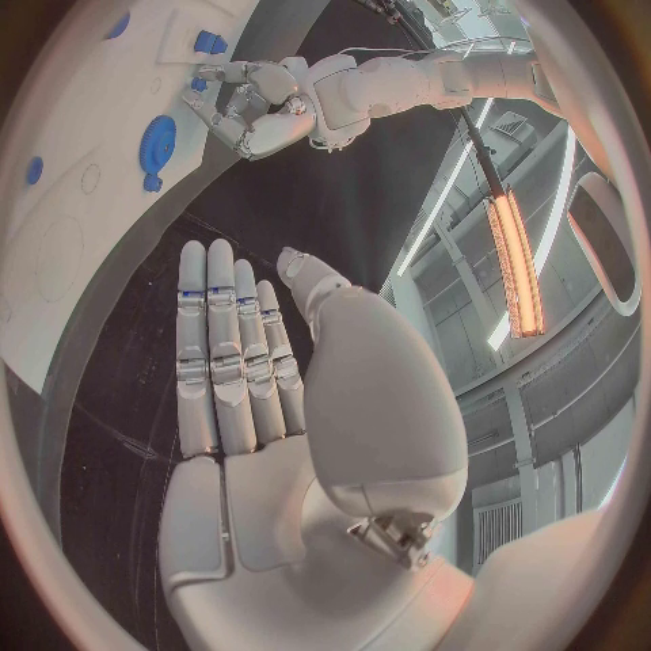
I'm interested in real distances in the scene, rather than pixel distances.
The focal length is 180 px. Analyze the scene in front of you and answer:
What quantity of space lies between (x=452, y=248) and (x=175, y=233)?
9.046 ft

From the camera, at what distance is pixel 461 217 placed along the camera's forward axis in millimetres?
2264

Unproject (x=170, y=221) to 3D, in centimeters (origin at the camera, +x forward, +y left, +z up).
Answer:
(25.2, 27.4, 15.3)

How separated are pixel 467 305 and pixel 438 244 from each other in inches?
38.32

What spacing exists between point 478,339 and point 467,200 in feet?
6.139

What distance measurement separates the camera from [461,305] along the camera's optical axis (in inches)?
86.68

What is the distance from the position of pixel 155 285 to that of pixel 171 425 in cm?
45.0

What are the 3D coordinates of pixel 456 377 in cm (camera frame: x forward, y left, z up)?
(214.8, -197.3, -60.3)

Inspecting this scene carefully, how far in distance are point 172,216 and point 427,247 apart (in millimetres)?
3418

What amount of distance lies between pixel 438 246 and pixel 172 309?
3419 millimetres

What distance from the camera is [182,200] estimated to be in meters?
0.261

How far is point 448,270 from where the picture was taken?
241.3cm

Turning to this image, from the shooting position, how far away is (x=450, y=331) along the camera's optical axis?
2.338 meters

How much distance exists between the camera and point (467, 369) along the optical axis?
2.009 meters

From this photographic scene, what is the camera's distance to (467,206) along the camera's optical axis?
2201 millimetres

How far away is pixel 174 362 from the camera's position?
22.77 inches

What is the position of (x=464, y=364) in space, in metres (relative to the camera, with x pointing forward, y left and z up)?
(2.060, -2.038, -0.436)

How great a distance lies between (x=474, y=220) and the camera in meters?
2.074
